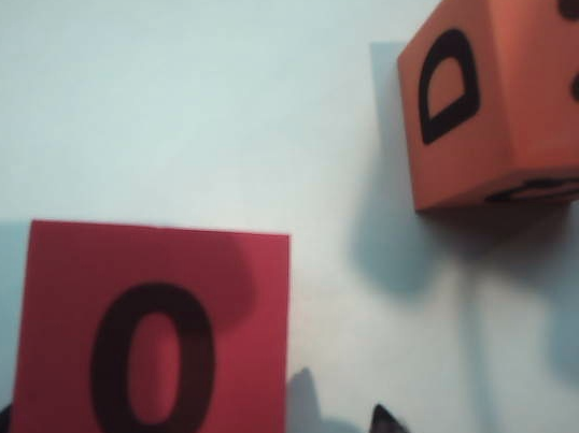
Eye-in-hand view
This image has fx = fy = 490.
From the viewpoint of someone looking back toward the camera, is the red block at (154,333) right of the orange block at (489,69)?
yes
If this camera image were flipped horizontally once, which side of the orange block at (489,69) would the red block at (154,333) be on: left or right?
right
